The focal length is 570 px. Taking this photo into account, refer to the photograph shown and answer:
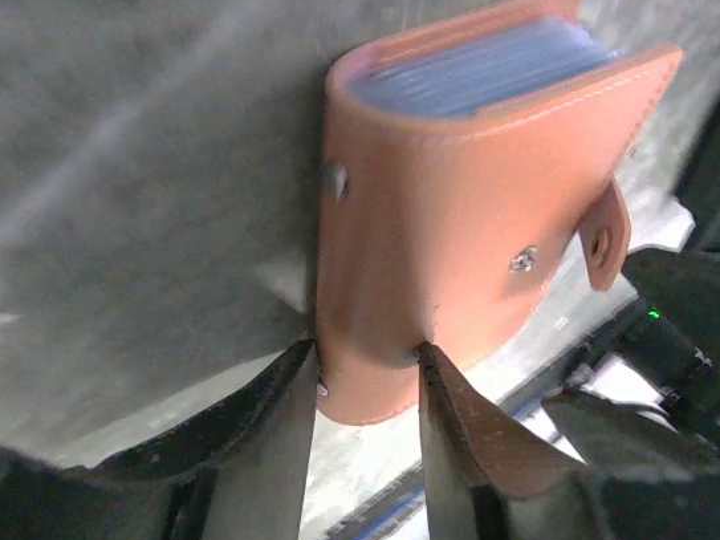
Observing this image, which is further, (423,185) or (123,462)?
(423,185)

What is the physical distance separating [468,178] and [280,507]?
6.5cm

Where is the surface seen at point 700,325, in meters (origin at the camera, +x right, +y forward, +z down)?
(0.101, 0.163, 0.016)

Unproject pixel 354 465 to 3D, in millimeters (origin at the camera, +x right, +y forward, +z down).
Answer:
(-2, 270, 93)

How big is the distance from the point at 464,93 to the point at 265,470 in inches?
2.77

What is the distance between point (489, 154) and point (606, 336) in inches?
17.64

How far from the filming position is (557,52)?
11.3 centimetres

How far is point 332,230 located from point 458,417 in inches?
1.78

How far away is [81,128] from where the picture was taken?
78 mm

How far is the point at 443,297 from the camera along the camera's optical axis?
130 mm

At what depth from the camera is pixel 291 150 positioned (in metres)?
0.106

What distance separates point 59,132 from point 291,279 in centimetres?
6.5

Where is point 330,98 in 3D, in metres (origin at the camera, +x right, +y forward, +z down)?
(-0.005, 0.095, -0.028)

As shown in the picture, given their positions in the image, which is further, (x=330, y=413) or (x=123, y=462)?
(x=330, y=413)

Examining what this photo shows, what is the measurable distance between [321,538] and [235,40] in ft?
1.014

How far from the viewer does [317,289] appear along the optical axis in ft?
0.473

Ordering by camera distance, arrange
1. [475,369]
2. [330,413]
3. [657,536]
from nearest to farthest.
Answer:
1. [657,536]
2. [330,413]
3. [475,369]

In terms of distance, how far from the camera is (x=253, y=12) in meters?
0.083

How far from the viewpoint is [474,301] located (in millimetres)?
143

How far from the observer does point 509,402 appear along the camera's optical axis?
1.410ft

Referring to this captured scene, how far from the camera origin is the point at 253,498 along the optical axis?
7.7 centimetres

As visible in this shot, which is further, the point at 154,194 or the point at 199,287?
the point at 199,287

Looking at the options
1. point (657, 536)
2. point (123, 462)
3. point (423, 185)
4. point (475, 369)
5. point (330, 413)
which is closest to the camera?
point (657, 536)
